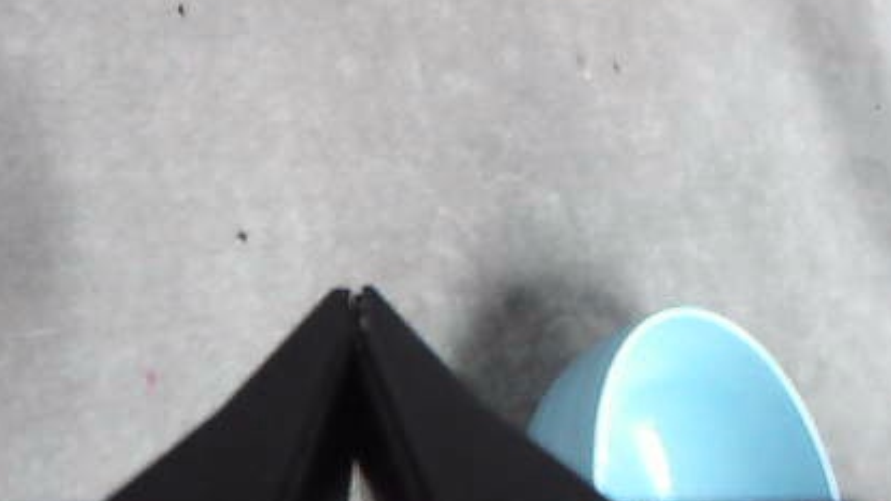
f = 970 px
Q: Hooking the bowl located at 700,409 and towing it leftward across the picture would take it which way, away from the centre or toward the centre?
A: toward the centre
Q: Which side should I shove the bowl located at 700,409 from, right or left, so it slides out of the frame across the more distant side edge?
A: right
